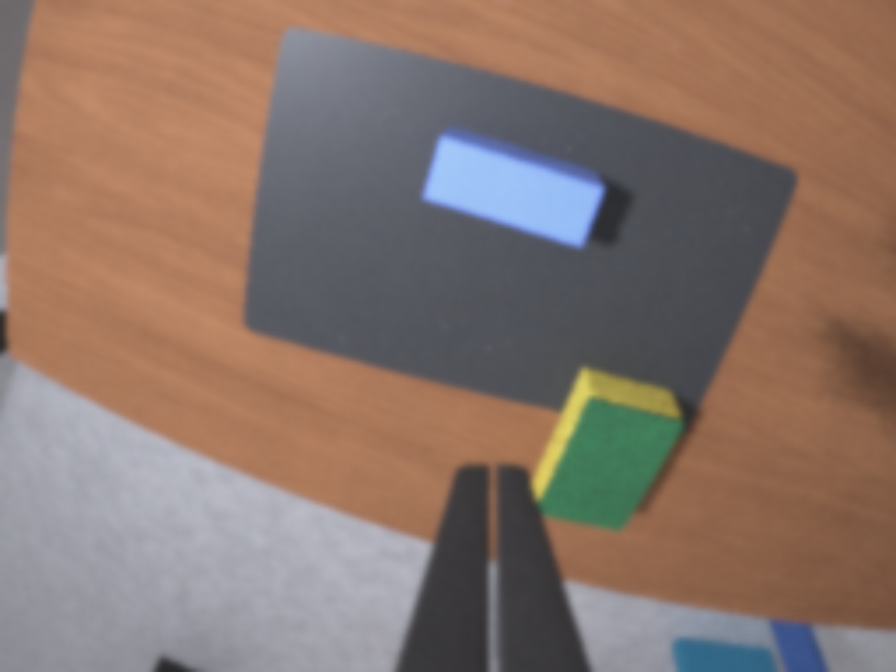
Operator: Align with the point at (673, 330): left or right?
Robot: right
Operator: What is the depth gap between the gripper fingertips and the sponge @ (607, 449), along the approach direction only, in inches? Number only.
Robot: 9.2
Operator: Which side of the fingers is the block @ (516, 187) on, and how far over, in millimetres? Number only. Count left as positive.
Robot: -13
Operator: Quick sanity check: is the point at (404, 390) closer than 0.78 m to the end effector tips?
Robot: yes
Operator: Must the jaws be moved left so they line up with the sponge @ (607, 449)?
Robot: no
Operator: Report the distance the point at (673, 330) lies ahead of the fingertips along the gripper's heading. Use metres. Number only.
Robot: 0.271
